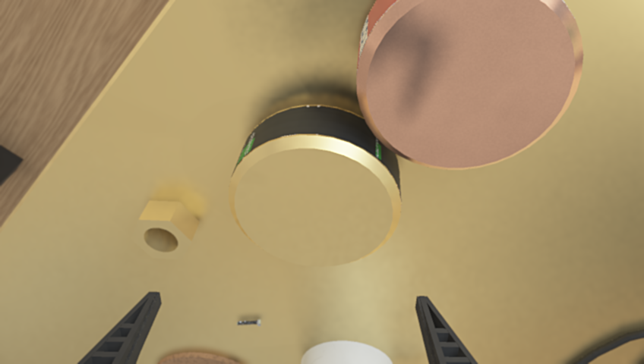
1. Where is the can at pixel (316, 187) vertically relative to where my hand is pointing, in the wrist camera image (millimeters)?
up by 9
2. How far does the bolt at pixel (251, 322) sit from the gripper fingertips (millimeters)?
196
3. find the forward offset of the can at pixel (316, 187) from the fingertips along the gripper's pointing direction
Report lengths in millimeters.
67
